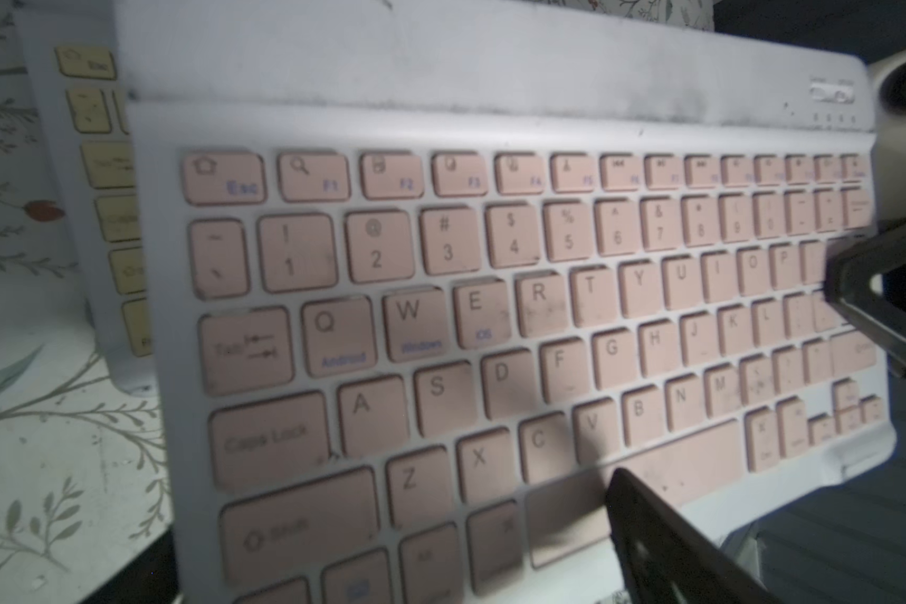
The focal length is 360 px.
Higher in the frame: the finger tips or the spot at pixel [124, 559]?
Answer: the finger tips
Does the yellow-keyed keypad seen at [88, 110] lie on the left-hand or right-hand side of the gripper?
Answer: left
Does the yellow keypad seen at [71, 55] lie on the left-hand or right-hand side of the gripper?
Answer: left
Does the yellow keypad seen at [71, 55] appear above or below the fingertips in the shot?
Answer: above
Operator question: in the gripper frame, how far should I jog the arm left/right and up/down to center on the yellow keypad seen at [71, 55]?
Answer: 12.0 cm left, 9.9 cm up
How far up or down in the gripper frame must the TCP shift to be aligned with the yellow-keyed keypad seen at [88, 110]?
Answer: 8.4 cm up
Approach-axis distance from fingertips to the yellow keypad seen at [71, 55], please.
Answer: 7.8 cm
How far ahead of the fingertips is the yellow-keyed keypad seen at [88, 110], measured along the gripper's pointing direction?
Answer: 7.3 cm
